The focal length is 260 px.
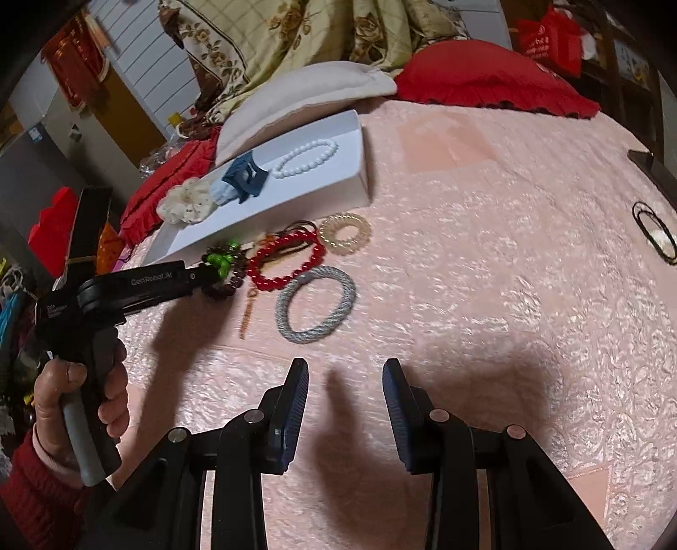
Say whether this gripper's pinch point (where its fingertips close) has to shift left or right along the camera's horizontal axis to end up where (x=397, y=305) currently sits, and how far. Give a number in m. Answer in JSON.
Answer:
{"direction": "right", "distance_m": 0.033}

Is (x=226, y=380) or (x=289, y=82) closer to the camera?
(x=226, y=380)

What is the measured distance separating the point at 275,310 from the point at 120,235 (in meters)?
0.751

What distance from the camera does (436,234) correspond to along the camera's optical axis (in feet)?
0.569

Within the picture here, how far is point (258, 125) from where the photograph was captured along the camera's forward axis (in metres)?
0.390

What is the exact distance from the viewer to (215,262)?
0.245 m

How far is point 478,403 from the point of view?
0.358 ft

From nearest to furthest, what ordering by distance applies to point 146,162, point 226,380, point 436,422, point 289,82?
point 436,422
point 226,380
point 289,82
point 146,162

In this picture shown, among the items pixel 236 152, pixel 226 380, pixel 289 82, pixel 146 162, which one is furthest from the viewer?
pixel 146 162

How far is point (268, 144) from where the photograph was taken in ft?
1.152

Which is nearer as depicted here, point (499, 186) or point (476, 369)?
point (476, 369)

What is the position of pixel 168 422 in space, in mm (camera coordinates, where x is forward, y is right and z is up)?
(173, -151, -106)

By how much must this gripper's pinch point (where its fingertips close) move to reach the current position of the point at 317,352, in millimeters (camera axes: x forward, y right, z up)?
(30, -15, 4)

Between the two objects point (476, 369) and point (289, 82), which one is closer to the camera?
point (476, 369)

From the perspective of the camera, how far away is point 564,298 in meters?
0.113

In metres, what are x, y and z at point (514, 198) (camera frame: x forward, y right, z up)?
(0.163, 0.138, 0.081)

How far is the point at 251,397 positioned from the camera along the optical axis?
0.159 meters

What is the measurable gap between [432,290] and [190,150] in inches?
23.06

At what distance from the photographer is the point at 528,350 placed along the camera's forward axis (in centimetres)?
11.1

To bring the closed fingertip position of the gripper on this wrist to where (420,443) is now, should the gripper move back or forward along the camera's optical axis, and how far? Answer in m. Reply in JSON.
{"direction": "back", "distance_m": 0.059}

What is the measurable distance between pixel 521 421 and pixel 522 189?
0.583ft

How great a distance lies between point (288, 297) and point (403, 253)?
8.8 cm

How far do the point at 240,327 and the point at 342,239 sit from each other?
0.357 feet

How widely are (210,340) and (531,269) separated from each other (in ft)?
0.814

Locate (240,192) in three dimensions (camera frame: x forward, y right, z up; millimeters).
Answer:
(300, -131, 140)

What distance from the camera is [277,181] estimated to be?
1.023 feet

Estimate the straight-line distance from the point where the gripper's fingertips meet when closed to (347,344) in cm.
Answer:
2.8
